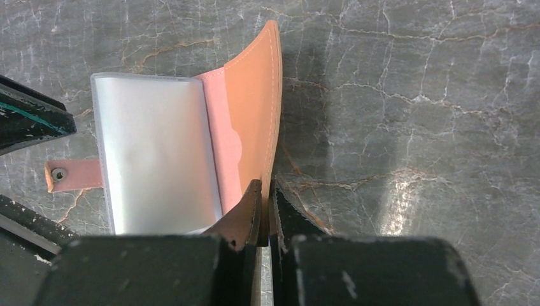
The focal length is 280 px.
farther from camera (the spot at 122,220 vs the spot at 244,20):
the spot at 244,20
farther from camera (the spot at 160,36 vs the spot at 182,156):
the spot at 160,36
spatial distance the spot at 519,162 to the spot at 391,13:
97 millimetres
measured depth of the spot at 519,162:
129 millimetres
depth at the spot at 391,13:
146 millimetres
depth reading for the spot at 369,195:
151 millimetres
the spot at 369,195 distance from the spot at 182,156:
107 millimetres
